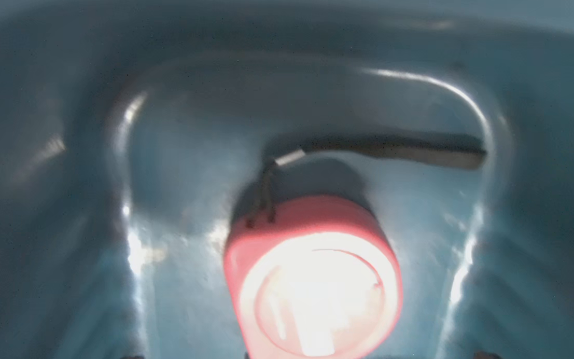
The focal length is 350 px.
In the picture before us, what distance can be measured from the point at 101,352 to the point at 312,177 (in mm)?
92

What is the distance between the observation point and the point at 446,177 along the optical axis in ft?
0.423

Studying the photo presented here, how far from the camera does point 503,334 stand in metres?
0.138

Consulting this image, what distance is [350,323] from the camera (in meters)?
0.131

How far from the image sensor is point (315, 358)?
0.134 metres

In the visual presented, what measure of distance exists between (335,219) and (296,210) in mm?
14

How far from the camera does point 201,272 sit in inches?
5.44

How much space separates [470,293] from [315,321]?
0.069m

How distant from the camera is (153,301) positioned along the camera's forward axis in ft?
0.460

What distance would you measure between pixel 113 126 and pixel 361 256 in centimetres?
9.1

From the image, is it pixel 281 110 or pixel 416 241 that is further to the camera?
pixel 416 241

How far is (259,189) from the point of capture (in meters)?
0.126

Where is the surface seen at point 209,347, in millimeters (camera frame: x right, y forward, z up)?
(-33, 152, -67)

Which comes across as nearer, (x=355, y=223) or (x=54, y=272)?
(x=54, y=272)

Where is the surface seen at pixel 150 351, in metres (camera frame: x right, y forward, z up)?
(-0.057, 0.148, -0.067)

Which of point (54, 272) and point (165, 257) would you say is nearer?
point (54, 272)

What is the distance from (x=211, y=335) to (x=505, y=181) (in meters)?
0.128

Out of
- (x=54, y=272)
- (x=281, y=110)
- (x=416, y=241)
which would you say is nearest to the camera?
(x=54, y=272)

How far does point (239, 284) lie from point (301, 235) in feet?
0.089

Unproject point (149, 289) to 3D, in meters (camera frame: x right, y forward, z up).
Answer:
(-0.054, 0.138, -0.040)

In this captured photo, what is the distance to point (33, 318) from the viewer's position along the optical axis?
0.299 feet

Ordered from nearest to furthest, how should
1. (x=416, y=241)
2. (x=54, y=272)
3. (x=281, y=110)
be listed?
(x=54, y=272), (x=281, y=110), (x=416, y=241)

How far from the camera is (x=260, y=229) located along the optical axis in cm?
12.2
